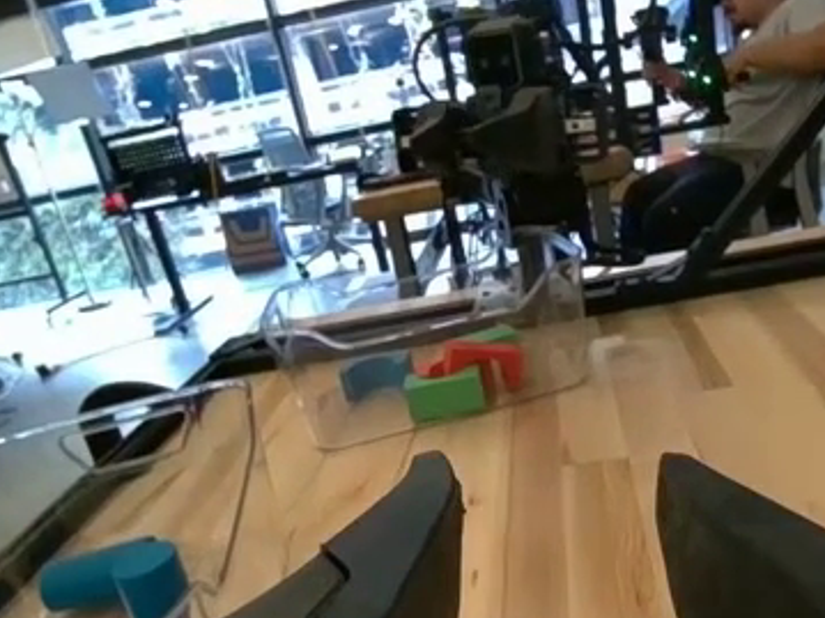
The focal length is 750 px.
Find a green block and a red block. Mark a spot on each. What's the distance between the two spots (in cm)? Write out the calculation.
Green block: at (449, 396), depth ≈ 51.7 cm
Red block: at (486, 357), depth ≈ 51.4 cm
Difference in the image plane ≈ 3.7 cm
Depth difference = 51.7 - 51.4 = 0.3 cm
Distance = sqrt(difference in the image plane^2 + depth difference^2) = sqrt(3.7^2 + 0.3^2) = 3.7 cm
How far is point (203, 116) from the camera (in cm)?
368.1
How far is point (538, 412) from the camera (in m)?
0.49
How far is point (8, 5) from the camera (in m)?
3.53
